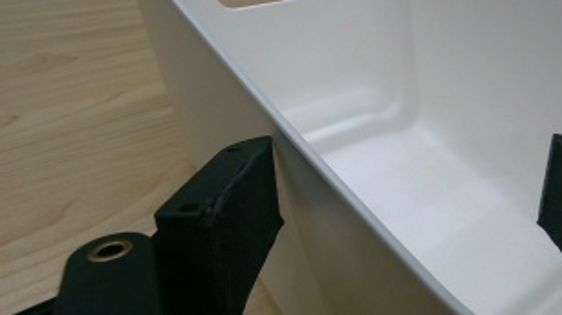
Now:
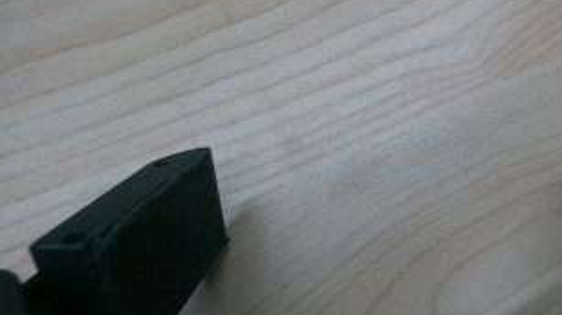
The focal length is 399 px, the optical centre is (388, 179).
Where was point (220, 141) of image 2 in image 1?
out of view
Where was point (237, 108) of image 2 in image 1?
out of view
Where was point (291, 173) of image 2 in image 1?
out of view
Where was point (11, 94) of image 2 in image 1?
out of view
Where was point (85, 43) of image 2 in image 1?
out of view
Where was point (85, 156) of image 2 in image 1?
out of view
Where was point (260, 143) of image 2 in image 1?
out of view
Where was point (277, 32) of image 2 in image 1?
out of view
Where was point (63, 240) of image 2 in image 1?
on the gripper
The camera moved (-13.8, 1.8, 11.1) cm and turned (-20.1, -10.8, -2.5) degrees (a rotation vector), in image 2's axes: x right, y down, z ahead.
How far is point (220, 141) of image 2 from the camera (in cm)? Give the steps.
In image 1: out of view, so can't triangulate
Depth: about 10.7 cm
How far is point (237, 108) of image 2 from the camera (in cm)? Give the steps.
In image 1: out of view, so can't triangulate
Depth: about 11.1 cm
